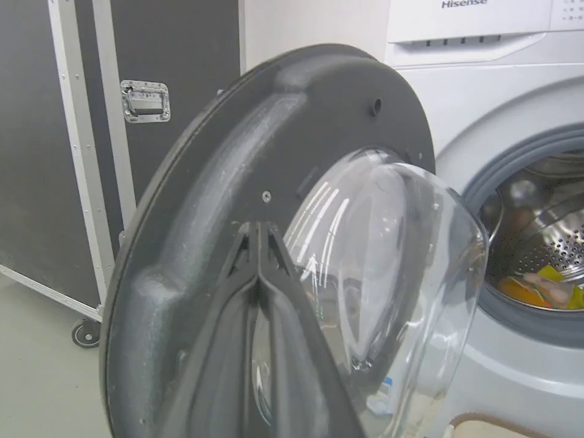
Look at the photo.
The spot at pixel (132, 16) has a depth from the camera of 26.1 inches.
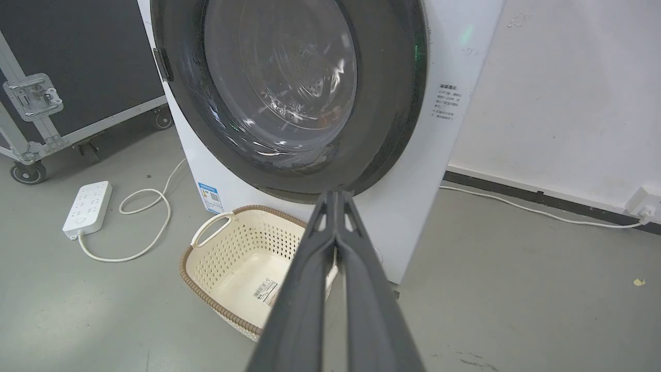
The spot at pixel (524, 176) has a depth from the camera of 34.5 inches.
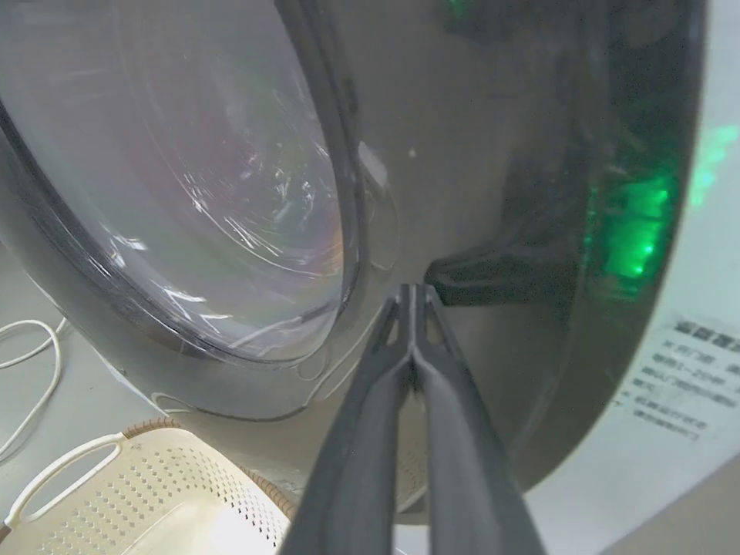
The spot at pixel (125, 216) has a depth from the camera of 12.6 inches.
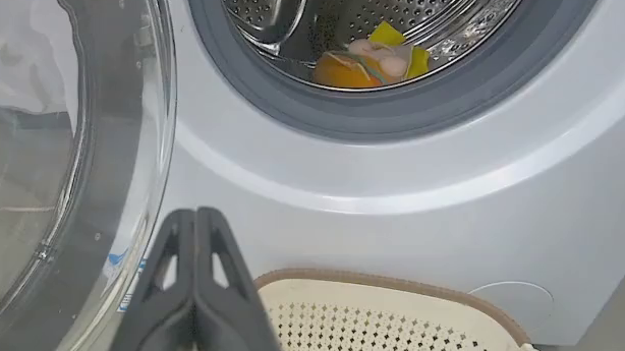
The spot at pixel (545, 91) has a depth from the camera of 19.9 inches.
